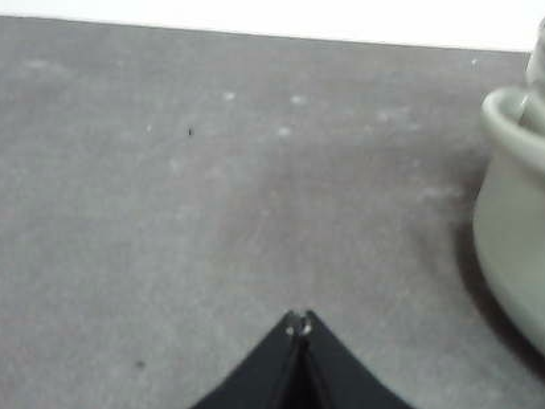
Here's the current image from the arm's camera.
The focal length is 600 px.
### Could you estimate how far the surface at [492, 228] is from the camera?
A. 308 mm B. 535 mm
A. 308 mm

### Could you estimate how far the surface at [90, 77] is from the camera?
A. 590 mm B. 364 mm C. 138 mm D. 224 mm
A. 590 mm

### Could you estimate how far the surface at [296, 76] is from the camera?
A. 2027 mm B. 1132 mm C. 632 mm
C. 632 mm

### Could you estimate how far the surface at [72, 154] is from the camera?
A. 233 mm B. 900 mm C. 458 mm
C. 458 mm

### Could you estimate how far the surface at [246, 64] is from the camera?
A. 654 mm B. 348 mm
A. 654 mm

### Could you estimate how far the surface at [5, 275] is from the camera?
A. 168 mm B. 84 mm C. 336 mm
C. 336 mm

### How far from the surface at [5, 275] is the surface at [0, 244]?
A. 66 mm B. 31 mm
B. 31 mm

